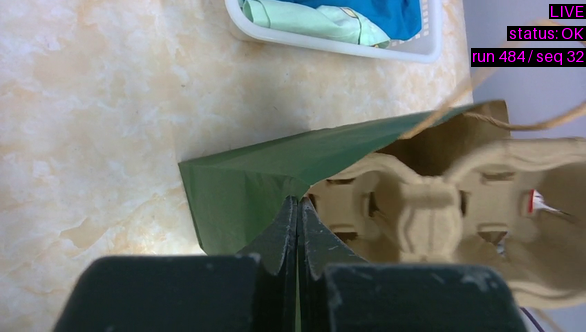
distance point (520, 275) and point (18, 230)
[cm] 43.5 centimetres
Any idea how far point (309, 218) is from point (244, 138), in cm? 31.8 centimetres
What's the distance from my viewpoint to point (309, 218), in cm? 11.3 centimetres
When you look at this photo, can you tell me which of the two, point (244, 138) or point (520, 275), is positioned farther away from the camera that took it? point (244, 138)
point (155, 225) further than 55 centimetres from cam no
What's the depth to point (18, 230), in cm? 29.4 centimetres
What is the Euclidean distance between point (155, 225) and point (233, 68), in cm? 22.8 centimetres
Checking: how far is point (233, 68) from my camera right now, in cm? 40.8 centimetres
